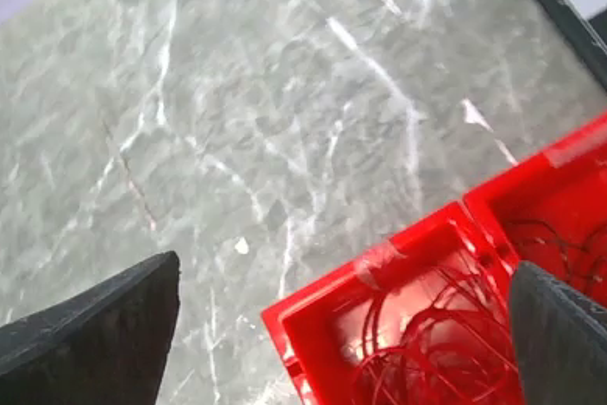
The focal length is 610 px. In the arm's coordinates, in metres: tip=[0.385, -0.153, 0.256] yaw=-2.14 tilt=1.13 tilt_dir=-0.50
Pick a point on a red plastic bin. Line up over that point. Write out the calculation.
Red plastic bin: pixel (315, 326)
Going straight down, the gripper lands at: (413, 315)
Gap right in the image ≈ -0.055 m
Gap up in the image ≈ -0.008 m
Image right, in the arm's axes = (cos(yaw), sin(yaw)) = (cos(-2.14), sin(-2.14)) = (-0.539, -0.842)
Image up, in the arm's axes = (-sin(yaw), cos(yaw)) = (0.842, -0.539)
Move = gap right · image right + gap up · image up = -0.055 · (-0.539, -0.842) + (-0.008) · (0.842, -0.539) = (0.023, 0.051) m
Target = tip + move = (0.385, -0.153) + (0.023, 0.051) = (0.408, -0.102) m
Length of the move = √(0.023² + 0.051²) = 0.056 m
Lined up to begin with (within 0.02 m)? 0.056 ≥ 0.02, so no
